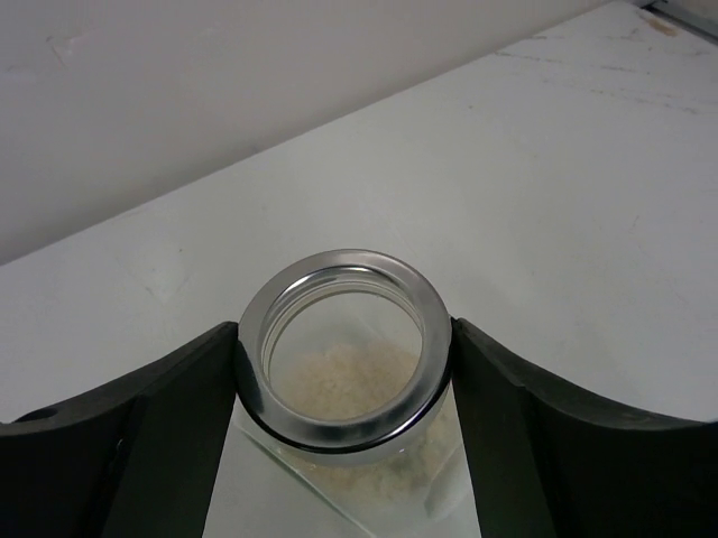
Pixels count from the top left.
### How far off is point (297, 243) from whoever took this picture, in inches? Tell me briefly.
Measured from the camera, point (297, 243) is 11.5 in away.

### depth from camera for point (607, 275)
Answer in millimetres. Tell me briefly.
Along the camera's viewing axis, point (607, 275) is 240 mm out.

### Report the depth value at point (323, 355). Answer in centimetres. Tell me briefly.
The camera sees point (323, 355) at a depth of 23.5 cm.

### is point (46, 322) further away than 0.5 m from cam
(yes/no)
No

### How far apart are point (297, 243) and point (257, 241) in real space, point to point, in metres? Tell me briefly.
Measured in 3D, the distance from point (297, 243) to point (257, 241) is 0.030 m.

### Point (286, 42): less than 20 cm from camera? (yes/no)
No

